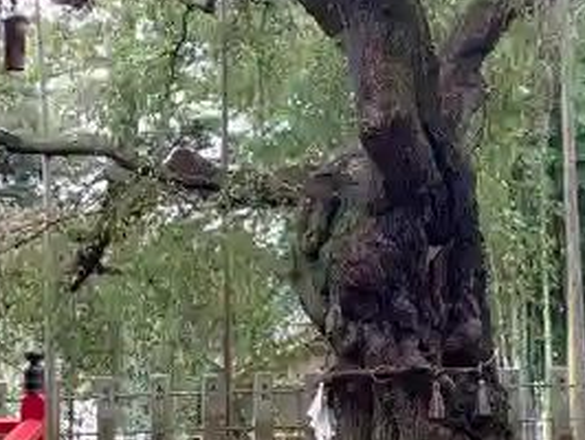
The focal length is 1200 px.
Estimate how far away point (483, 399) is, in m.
8.289
